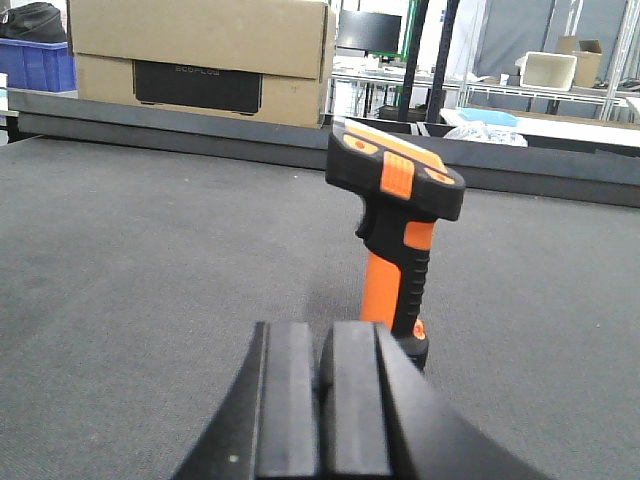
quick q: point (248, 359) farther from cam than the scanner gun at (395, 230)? no
